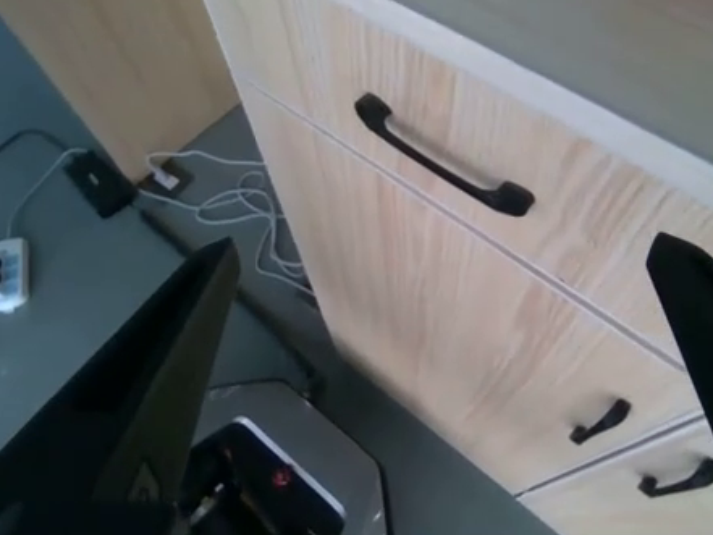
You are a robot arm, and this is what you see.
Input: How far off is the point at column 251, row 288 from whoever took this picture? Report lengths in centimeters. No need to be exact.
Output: I'd say 134 cm.
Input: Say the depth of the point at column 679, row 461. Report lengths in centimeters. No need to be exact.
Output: 38 cm, roughly.
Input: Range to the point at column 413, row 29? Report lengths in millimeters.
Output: About 262 mm from the camera.
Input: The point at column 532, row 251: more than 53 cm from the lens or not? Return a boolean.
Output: False
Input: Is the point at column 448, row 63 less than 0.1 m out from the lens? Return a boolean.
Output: False
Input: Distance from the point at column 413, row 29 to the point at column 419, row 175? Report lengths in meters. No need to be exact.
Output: Somewhere around 0.09 m.
